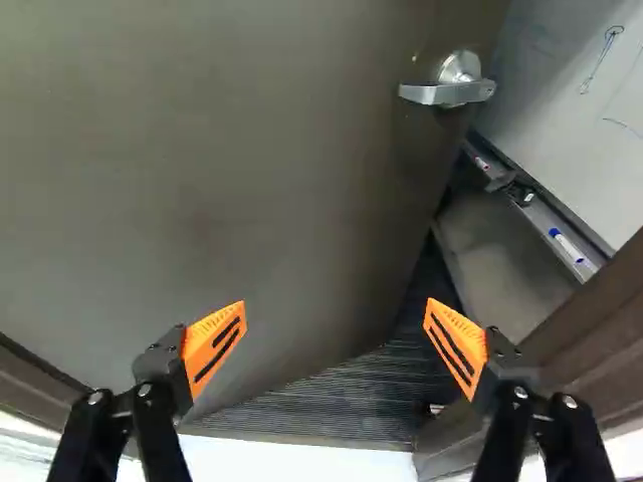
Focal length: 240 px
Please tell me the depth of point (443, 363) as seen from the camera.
The depth is 1023 millimetres.
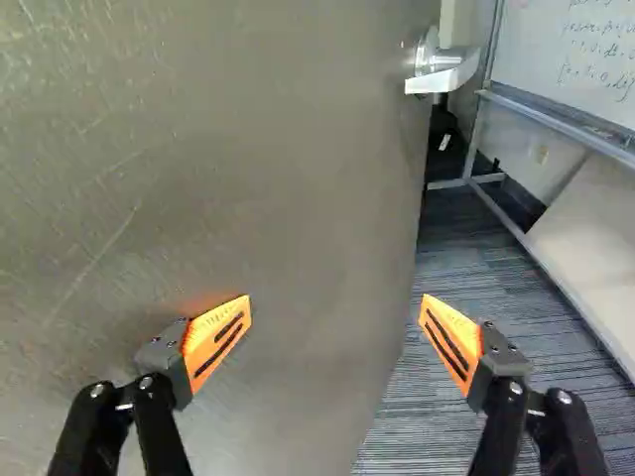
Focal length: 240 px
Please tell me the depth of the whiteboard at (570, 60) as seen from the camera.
The depth is 810 millimetres.
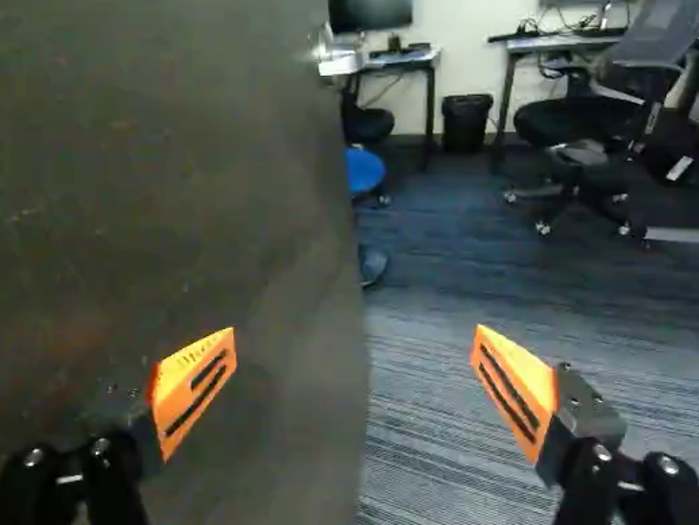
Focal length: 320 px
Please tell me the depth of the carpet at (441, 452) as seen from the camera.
The depth is 943 millimetres.
